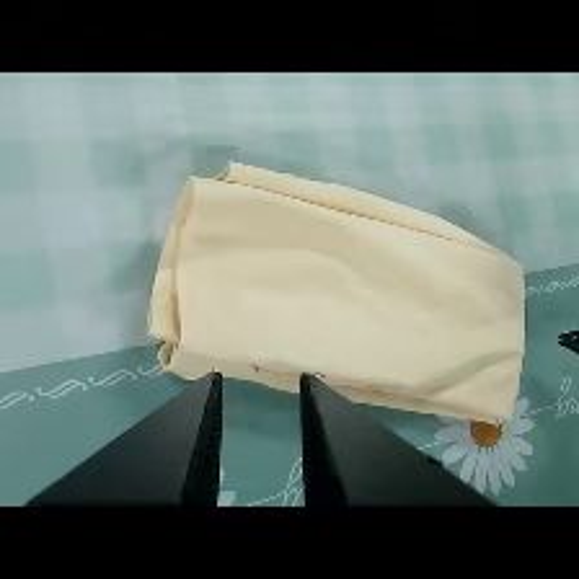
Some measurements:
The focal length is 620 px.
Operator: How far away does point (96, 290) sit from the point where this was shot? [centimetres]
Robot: 42.0
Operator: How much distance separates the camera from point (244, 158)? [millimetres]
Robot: 480
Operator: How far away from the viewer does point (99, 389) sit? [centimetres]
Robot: 41.4
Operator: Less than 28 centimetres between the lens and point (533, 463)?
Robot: No.
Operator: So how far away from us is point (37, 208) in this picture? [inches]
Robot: 16.1
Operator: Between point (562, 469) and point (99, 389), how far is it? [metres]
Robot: 0.442
